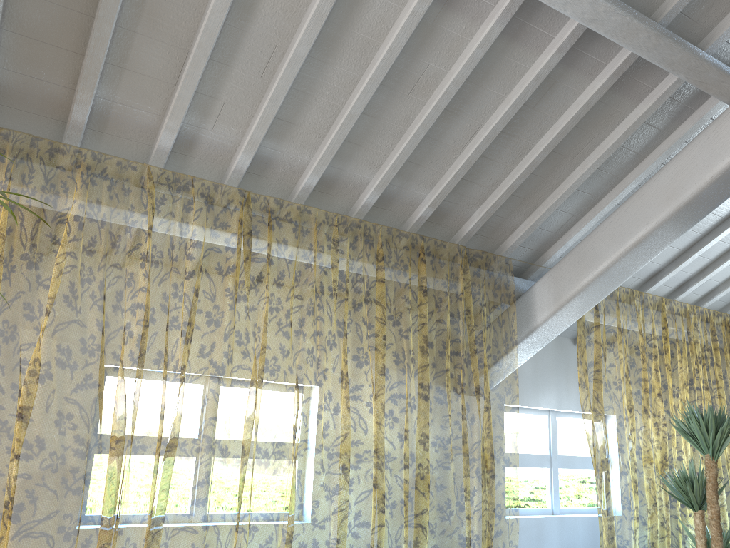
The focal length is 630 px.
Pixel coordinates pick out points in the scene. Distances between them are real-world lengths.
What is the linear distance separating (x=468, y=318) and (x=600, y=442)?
285 inches

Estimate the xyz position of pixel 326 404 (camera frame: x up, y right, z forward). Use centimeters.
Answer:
(-183, -53, 886)

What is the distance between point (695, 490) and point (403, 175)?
2.53 m

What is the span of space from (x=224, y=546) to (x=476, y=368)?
7.24m

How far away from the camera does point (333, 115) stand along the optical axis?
348 centimetres

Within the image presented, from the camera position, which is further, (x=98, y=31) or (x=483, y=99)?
(x=483, y=99)

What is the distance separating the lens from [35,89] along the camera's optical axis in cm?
302

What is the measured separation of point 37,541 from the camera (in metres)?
7.57

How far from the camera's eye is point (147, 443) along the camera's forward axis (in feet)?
27.7

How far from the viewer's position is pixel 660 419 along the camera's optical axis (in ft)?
49.3

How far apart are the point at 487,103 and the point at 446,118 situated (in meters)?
0.25

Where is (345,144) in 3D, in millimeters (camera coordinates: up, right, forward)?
(749, -113, 3658)

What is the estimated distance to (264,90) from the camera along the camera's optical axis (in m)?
3.27

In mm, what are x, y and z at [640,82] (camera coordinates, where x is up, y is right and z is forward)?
(1130, 1627, 3734)

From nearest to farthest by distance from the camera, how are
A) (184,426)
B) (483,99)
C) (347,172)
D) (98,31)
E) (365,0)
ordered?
1. (98,31)
2. (365,0)
3. (483,99)
4. (347,172)
5. (184,426)

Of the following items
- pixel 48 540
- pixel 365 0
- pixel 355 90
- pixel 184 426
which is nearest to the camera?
pixel 365 0

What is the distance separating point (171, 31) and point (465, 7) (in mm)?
1420

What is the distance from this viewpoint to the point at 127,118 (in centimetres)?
324

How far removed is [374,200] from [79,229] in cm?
640

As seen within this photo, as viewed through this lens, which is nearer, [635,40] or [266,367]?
[635,40]

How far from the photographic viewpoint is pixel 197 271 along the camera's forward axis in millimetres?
9101

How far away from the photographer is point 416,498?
1178 cm

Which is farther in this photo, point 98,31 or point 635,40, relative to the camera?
point 635,40
